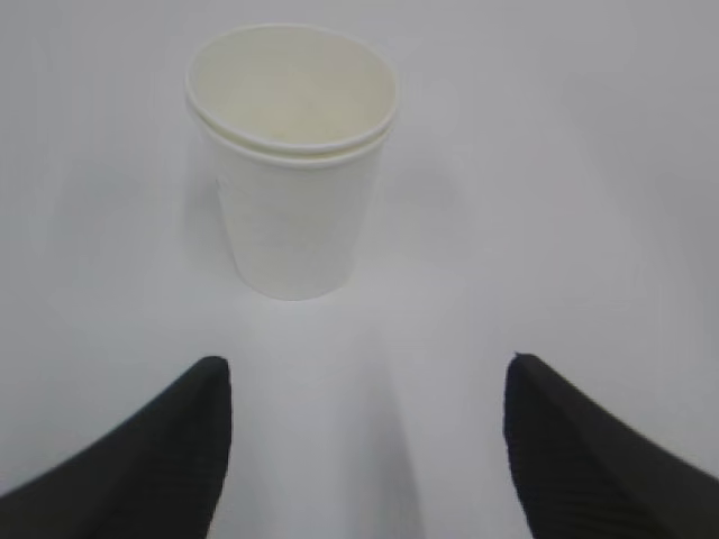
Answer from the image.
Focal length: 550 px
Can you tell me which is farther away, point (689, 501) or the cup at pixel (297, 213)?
The cup at pixel (297, 213)
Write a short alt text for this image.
White cup on a pale surface in front of two dark gripper fingers.
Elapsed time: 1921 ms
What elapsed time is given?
1921 ms
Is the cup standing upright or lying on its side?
It is standing upright.
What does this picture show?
A plain, pale cup stands on a light, smooth surface, with two dark gripper fingers reaching in from the bottom of the view.
